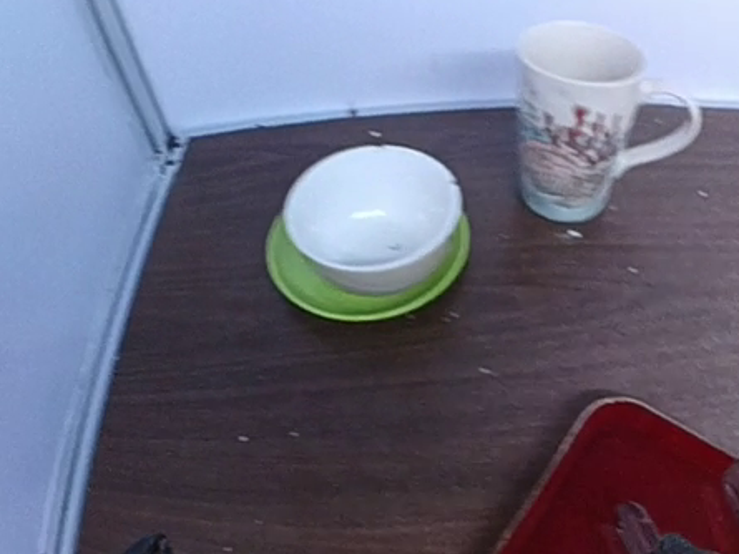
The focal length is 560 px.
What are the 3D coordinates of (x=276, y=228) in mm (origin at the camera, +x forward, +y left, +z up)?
(440, 74, 39)

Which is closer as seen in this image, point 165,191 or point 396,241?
point 396,241

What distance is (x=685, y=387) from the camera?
1.070ft

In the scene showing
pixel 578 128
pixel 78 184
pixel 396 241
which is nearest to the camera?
pixel 578 128

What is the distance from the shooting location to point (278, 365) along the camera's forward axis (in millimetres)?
382

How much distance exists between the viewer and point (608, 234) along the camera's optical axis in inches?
16.33

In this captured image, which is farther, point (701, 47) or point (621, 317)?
point (701, 47)

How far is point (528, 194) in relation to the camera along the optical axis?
432 millimetres

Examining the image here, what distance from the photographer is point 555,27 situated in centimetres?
36.5

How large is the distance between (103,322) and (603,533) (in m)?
0.410

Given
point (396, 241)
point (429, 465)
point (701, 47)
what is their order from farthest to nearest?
point (701, 47)
point (396, 241)
point (429, 465)

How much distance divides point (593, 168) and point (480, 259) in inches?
4.30

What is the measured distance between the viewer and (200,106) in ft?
1.896

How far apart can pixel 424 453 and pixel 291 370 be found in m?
0.109

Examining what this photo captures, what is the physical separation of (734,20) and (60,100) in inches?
25.88

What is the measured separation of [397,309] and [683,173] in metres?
0.298

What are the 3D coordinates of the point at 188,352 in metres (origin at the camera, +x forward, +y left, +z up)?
(0.399, 0.135, -0.056)

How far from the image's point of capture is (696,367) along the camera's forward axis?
0.333 m

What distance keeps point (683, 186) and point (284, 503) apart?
413mm

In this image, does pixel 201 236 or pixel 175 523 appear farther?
pixel 201 236

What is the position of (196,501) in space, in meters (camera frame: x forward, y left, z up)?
(0.326, 0.112, -0.142)

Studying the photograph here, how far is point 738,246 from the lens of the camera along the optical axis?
0.389 m

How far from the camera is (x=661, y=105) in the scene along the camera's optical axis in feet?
1.686
